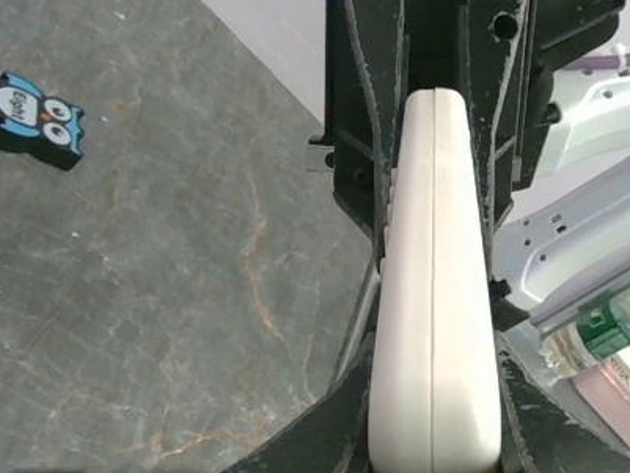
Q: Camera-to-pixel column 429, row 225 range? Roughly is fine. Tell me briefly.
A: Depth: 11 centimeters.
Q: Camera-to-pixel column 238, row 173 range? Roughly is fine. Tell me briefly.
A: Depth: 64 centimeters.
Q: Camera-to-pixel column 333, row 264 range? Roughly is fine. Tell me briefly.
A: Depth: 67 centimeters.
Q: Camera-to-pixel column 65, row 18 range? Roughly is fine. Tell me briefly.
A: Depth: 60 centimeters.
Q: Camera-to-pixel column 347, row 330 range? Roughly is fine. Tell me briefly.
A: Depth: 61 centimeters.
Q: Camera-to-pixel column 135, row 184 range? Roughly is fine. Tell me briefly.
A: Depth: 54 centimeters.
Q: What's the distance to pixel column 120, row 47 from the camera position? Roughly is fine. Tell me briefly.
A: Pixel column 120, row 47 sits about 63 centimeters away.
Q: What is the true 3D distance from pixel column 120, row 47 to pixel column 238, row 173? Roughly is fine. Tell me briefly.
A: It comes to 14 centimeters.
